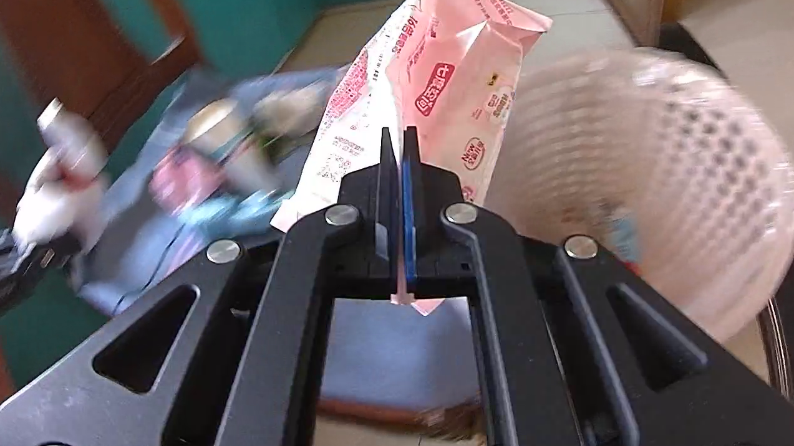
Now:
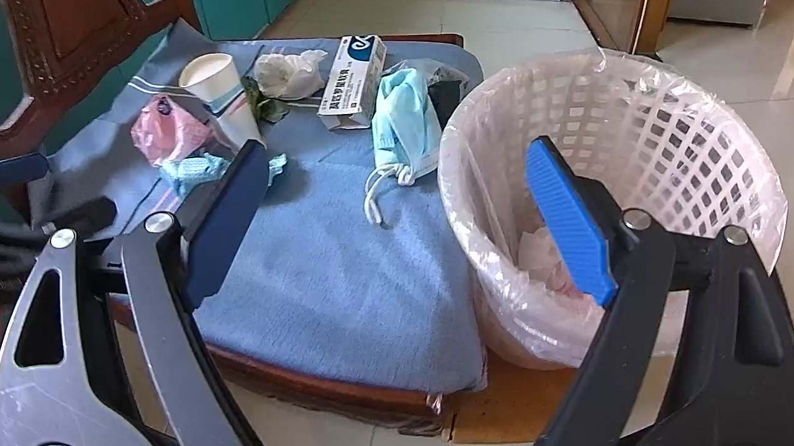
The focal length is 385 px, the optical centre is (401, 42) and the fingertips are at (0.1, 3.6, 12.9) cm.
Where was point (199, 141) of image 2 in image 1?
[215, 185]
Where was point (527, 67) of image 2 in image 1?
[523, 76]
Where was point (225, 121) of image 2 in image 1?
[233, 166]
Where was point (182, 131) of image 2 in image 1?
[199, 177]
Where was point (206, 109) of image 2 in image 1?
[215, 157]
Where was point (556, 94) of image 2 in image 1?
[554, 99]
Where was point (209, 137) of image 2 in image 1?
[223, 180]
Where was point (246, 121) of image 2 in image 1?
[252, 163]
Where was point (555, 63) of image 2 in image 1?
[551, 68]
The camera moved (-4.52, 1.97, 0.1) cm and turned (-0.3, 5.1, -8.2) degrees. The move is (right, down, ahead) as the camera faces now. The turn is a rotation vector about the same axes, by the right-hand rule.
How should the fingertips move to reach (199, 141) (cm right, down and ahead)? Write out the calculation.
In image 1: (215, 185)
Lens distortion: too large to triangulate
Estimated depth ≈ 29.3 cm
Right of the camera ≈ -17.5 cm
Down from the camera ≈ 8.6 cm
From the fingertips = (right, down, depth) - fingertips = (-17.5, 8.6, 29.3) - (0.1, 3.6, 12.9) = (-17.6, 5.0, 16.4) cm
Between the fingers? no
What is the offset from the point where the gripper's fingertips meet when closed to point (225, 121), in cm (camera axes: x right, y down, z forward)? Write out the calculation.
In image 1: (233, 166)
Lens distortion: too large to triangulate
Estimated depth ≈ 29.9 cm
Right of the camera ≈ -15.0 cm
Down from the camera ≈ 6.7 cm
From the fingertips = (right, down, depth) - fingertips = (-15.0, 6.7, 29.9) - (0.1, 3.6, 12.9) = (-15.1, 3.1, 17.0) cm
Between the fingers? no
